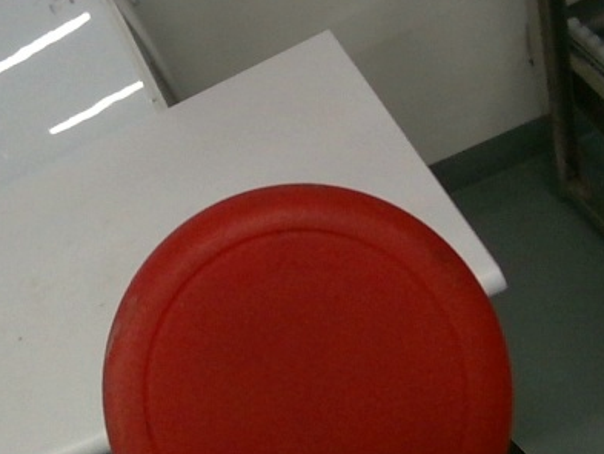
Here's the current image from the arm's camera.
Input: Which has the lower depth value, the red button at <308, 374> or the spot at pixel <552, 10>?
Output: The red button at <308, 374> is nearer.
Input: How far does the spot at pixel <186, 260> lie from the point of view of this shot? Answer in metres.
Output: 0.065 m from the camera.
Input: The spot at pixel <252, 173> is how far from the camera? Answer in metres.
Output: About 0.673 m from the camera.
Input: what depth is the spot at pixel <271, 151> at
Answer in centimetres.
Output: The camera is 68.9 cm from the spot at pixel <271, 151>.
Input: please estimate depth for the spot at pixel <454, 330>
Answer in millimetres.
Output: About 67 mm.
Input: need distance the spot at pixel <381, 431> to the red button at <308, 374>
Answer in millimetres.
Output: Best guess: 10 mm.
